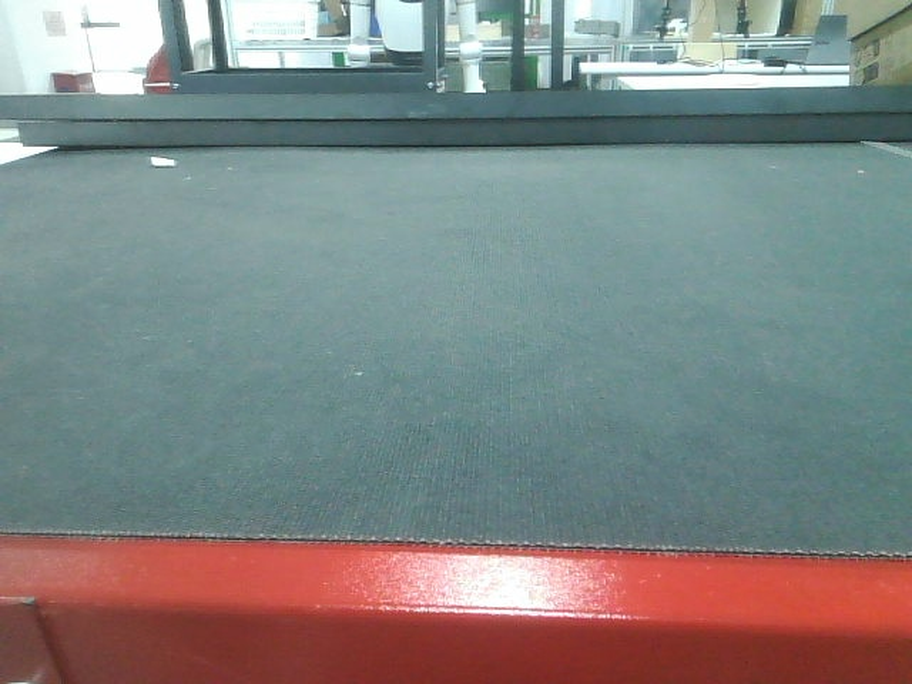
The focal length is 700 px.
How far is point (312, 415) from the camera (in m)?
0.369
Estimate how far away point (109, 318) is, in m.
0.491
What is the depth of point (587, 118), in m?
1.055
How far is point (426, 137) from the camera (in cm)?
110.4
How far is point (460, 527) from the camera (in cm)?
27.9
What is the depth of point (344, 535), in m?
0.277
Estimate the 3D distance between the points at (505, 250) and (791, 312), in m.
0.248
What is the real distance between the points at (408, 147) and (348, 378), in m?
0.762
